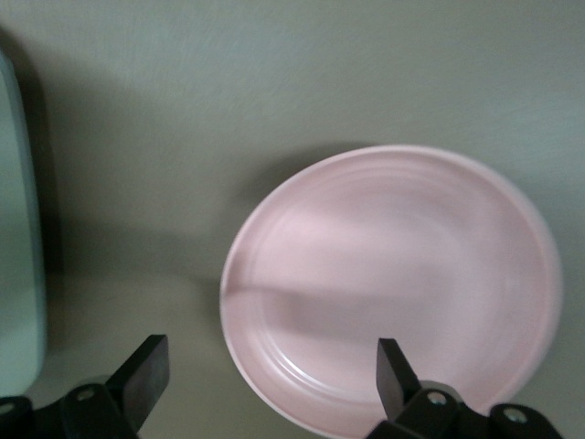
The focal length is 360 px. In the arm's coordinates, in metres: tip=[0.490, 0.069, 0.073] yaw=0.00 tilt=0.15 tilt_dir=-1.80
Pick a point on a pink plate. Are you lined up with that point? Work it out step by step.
Pink plate: at (407, 244)
Where the gripper would land: (283, 290)
Error right in the image ≈ 0.080 m
Error up in the image ≈ 0.032 m
Image right, in the arm's axes = (cos(yaw), sin(yaw)) = (cos(0.00), sin(0.00)) = (1.000, 0.000)
Image up, in the arm's axes = (-sin(yaw), cos(yaw)) = (0.000, 1.000)
Move = error right × image right + error up × image up = 0.080 × (1.000, 0.000) + 0.032 × (0.000, 1.000) = (0.080, 0.032) m
Goal = tip + move = (0.490, 0.069) + (0.080, 0.032) = (0.570, 0.101) m
Distance to move = √(0.080² + 0.032²) = 0.086 m
Lined up (within 0.02 m)? 0.086 ≥ 0.02, so no
